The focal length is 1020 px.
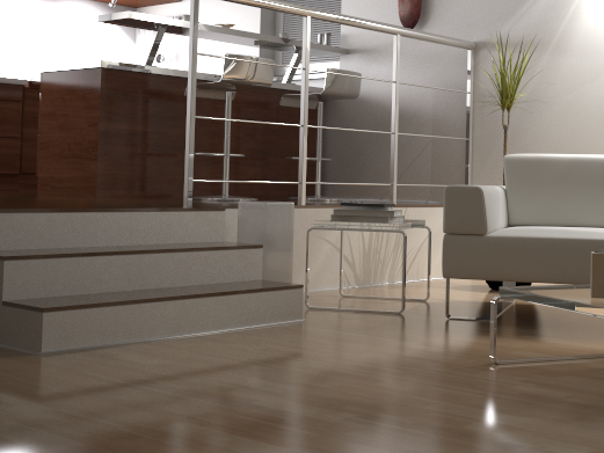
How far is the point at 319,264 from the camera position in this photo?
5.44 metres

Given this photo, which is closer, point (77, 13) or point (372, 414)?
point (372, 414)

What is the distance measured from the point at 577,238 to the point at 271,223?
1.42 metres

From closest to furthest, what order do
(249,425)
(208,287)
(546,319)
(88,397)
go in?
(249,425), (88,397), (208,287), (546,319)

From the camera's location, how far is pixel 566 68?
5.93m

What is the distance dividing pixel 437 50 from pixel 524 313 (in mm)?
2516

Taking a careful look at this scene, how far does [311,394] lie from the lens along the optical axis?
285 centimetres

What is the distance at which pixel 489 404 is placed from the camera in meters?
2.73

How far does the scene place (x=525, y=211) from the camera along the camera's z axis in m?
4.73

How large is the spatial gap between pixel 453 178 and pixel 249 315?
281cm

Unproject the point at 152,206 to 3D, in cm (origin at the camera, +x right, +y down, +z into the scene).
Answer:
(-65, -9, 452)

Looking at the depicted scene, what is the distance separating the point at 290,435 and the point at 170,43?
6.55 metres

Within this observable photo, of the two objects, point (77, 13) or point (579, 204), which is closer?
point (579, 204)

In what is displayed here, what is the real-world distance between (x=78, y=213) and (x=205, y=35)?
263cm

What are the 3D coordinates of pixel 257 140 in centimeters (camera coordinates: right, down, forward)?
(-29, -58, 681)

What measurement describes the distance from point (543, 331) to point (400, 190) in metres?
2.88

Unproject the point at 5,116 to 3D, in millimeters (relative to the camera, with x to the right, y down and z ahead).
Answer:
(-2093, -791, 7375)

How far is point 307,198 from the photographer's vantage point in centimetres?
649

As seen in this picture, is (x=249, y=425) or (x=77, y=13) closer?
(x=249, y=425)

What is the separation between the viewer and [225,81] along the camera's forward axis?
230 inches

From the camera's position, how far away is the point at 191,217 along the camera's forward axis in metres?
4.48

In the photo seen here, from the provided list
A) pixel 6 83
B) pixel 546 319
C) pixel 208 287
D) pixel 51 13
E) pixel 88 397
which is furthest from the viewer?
pixel 51 13

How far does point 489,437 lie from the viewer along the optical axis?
2.39m
